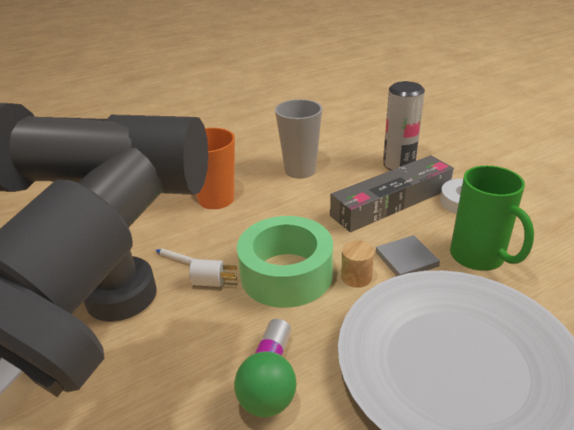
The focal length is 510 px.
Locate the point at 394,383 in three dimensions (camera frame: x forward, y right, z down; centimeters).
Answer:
(48.3, 10.3, 16.2)

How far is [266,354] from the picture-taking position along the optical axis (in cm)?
45.7

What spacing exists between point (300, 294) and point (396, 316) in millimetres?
109

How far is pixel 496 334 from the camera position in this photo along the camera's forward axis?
0.527 meters

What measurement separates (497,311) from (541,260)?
12.7 cm

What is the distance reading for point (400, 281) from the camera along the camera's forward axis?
1.891 ft

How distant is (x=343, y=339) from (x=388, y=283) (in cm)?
9.7

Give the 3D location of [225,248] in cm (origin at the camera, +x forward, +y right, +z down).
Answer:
(66.9, -8.1, 4.4)

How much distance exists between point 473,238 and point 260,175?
0.358m

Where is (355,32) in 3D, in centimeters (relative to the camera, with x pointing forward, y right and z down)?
(143.8, 19.5, -51.9)

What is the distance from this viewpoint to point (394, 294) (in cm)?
56.6

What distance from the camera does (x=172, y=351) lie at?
1.749ft

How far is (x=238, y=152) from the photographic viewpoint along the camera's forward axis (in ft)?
2.900

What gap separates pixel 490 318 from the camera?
0.542m

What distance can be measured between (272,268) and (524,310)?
0.902 feet

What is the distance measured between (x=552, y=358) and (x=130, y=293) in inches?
17.30

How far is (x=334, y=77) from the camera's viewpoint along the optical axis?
45.69 inches

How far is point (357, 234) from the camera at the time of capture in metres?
0.682
